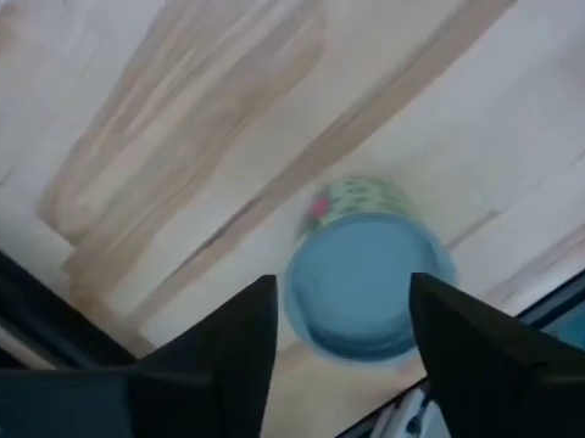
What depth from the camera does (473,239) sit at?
0.650 feet

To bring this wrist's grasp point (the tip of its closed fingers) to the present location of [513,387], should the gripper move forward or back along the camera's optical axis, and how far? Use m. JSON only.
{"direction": "back", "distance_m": 0.049}

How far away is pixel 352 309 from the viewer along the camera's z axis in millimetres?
154

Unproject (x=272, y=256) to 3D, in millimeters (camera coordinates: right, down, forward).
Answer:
(-10, 20, 209)

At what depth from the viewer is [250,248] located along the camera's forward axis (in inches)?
8.19

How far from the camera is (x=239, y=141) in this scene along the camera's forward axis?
0.622 feet

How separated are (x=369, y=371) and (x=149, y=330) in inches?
5.16

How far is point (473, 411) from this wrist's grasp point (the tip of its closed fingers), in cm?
4.5

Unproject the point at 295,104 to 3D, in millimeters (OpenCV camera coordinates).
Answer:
(2, -53, 182)

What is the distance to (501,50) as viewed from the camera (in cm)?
16.8

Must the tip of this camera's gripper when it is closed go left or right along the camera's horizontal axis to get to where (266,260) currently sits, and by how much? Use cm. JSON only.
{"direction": "left", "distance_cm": 2.8}

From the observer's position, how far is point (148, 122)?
0.190 meters

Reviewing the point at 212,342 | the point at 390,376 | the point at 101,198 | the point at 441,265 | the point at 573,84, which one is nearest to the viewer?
the point at 212,342

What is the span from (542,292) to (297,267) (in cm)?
14.6

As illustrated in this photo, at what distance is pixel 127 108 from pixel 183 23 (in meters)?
0.047

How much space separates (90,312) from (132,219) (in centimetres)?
6.6

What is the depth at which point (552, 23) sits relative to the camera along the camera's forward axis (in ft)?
0.537

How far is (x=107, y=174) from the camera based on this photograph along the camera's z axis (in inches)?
7.87

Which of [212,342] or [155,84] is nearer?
[212,342]

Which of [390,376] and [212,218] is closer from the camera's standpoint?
[212,218]

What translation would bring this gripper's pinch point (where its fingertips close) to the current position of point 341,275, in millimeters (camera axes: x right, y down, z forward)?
(5, 1, 40)

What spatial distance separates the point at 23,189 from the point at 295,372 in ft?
0.583

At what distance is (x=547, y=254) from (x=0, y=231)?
0.289 m

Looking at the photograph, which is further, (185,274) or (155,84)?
(185,274)

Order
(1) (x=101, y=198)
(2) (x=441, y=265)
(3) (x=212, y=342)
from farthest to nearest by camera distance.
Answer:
(1) (x=101, y=198) > (2) (x=441, y=265) > (3) (x=212, y=342)

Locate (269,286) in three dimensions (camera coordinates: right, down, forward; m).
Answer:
(-0.005, 0.017, 0.098)

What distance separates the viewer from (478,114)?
17.8 cm
